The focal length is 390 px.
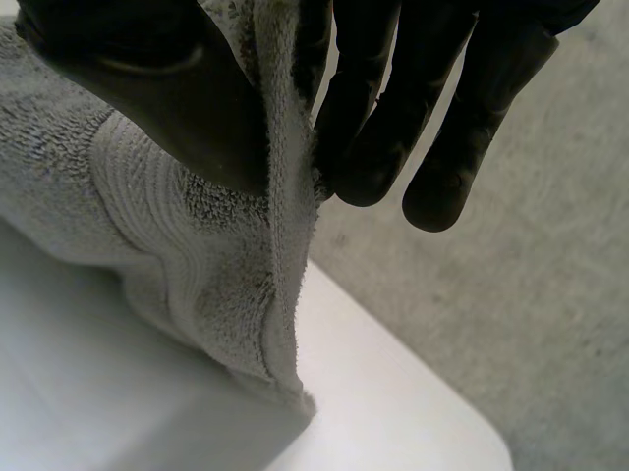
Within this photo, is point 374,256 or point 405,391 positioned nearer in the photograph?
point 405,391

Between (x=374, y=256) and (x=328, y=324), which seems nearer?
(x=328, y=324)

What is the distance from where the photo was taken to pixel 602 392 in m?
0.605

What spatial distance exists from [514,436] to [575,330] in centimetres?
21.2

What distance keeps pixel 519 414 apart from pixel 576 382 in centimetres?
10.6

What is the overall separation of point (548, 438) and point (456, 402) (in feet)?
0.532

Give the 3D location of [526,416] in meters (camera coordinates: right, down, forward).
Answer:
(0.364, 0.312, 0.648)

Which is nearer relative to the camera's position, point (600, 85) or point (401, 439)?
point (401, 439)

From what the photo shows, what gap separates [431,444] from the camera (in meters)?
0.497

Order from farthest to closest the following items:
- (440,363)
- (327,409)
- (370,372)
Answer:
(440,363), (370,372), (327,409)

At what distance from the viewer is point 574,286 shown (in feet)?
1.992

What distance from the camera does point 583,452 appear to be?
622 mm

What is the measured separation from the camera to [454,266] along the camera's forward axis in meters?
0.670

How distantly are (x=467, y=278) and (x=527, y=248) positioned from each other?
105mm

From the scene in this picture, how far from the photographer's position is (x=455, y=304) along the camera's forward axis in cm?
67.5

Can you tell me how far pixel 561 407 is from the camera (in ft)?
2.059

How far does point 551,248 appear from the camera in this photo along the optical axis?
0.615m

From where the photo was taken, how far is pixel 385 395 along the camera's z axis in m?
0.525

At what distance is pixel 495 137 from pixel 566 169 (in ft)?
0.380

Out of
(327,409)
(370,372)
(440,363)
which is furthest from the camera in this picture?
(440,363)

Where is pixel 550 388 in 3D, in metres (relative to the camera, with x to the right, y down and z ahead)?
(0.395, 0.257, 0.631)

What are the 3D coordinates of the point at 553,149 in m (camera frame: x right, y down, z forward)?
(0.381, -0.130, 0.602)

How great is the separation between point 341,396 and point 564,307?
1.339 ft
